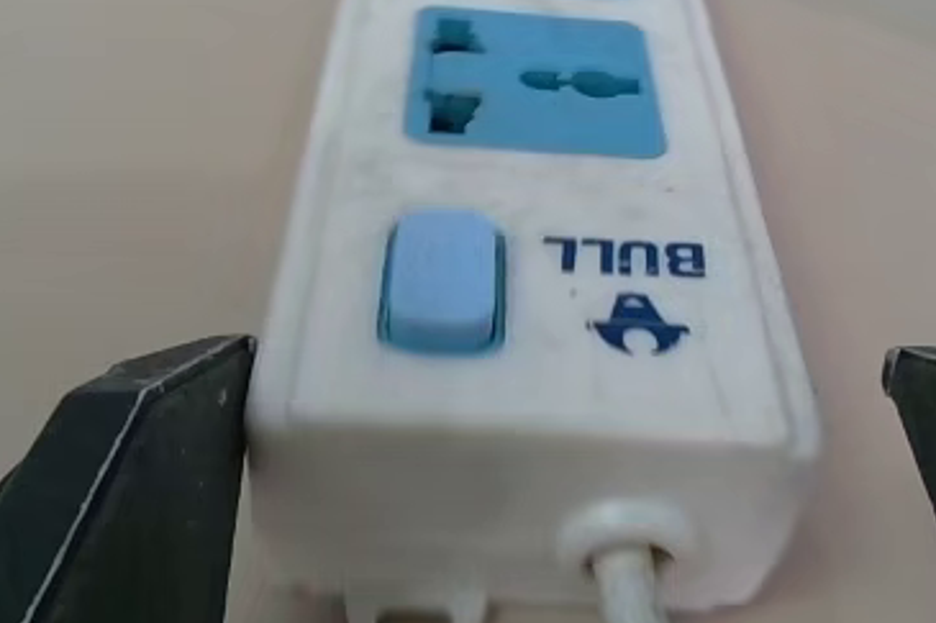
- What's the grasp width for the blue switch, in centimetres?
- approximately 1.2 cm
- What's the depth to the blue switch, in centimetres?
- approximately 10.1 cm
